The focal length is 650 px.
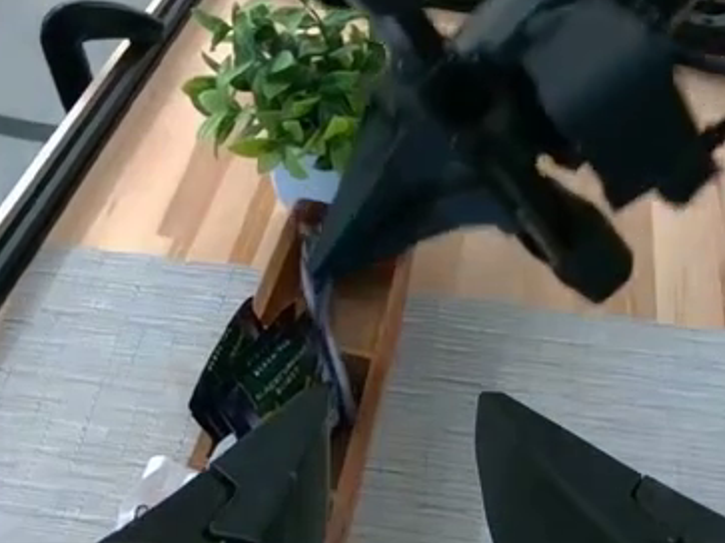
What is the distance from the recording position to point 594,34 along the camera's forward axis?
205mm

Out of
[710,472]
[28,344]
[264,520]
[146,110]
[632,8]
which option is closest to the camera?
[264,520]

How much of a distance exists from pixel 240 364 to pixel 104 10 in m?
0.38

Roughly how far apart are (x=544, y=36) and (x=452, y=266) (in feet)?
0.77

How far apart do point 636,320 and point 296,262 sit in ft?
0.73

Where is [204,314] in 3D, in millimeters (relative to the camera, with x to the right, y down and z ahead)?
(-99, 27, 406)

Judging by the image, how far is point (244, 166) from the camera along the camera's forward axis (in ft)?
1.61

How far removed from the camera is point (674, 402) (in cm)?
38.1

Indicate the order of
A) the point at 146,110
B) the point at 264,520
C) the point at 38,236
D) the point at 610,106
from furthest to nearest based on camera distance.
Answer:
the point at 146,110 → the point at 38,236 → the point at 610,106 → the point at 264,520

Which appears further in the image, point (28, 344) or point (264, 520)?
point (28, 344)

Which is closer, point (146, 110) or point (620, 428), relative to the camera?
point (620, 428)

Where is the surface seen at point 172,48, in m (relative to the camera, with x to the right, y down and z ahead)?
(-0.167, -0.195, 0.577)

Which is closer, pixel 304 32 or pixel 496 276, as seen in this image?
pixel 304 32

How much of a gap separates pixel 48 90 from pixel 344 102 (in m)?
1.80

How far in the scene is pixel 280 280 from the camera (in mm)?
370

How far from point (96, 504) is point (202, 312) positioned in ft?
0.42

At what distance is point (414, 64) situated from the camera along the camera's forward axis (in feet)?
0.76

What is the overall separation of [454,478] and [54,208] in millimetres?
324

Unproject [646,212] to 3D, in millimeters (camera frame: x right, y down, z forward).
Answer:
(209, -43, 482)

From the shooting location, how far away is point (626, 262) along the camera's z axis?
0.885 feet

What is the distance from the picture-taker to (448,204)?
24.7cm

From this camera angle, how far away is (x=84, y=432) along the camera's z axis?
0.35m

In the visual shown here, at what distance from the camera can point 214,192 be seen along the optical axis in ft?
1.55
